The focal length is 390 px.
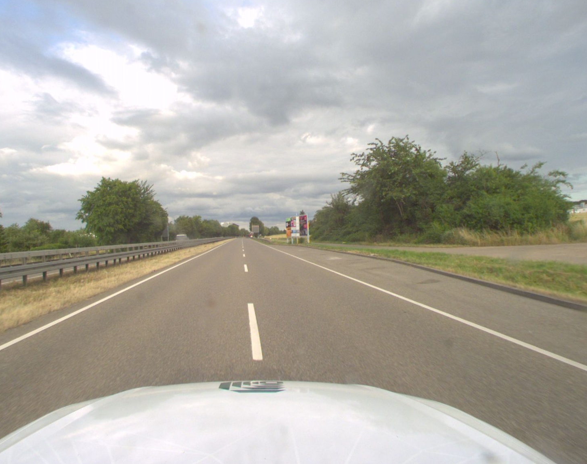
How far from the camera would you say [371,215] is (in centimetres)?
5268

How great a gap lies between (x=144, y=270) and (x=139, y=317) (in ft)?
33.7

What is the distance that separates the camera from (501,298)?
30.3 feet

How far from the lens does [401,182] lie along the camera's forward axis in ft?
127

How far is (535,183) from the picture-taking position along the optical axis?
2989cm

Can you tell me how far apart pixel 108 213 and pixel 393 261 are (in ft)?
157

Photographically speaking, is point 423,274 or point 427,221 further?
point 427,221

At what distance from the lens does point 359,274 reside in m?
14.9

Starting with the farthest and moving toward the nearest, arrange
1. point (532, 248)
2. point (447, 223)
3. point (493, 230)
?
point (447, 223) > point (493, 230) > point (532, 248)

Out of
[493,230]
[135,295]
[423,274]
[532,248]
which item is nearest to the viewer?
[135,295]

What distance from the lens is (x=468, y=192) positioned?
3137cm

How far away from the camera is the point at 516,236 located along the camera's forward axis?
77.8 feet

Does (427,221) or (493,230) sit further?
(427,221)

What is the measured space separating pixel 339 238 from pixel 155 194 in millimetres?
33490

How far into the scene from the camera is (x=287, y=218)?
2292 inches

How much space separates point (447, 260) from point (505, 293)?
781cm

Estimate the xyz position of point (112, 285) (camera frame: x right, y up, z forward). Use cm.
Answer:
(-563, -162, 1151)

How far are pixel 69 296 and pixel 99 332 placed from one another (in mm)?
4329

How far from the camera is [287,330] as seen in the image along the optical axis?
20.3 ft

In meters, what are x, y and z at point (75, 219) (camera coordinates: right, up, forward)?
(-33.63, 1.95, 56.65)

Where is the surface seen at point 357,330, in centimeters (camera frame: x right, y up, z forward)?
(93, -147, 614)

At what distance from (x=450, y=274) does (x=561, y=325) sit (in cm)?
676

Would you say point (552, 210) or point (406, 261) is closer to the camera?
point (406, 261)
